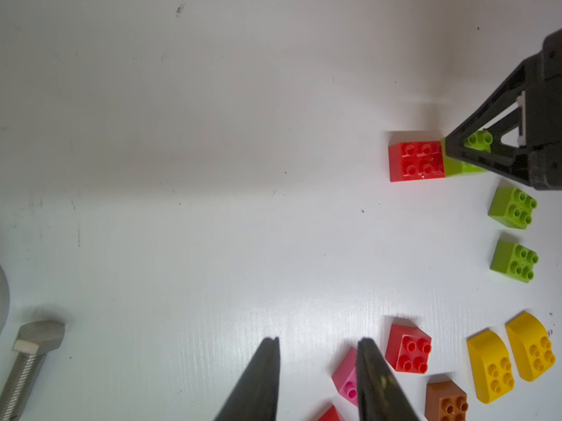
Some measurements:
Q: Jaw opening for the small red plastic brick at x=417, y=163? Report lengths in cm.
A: 3.1 centimetres, roughly.
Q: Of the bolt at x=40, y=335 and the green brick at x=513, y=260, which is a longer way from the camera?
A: Looks like the green brick.
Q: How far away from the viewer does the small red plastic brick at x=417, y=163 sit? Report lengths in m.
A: Estimated at 0.235 metres.
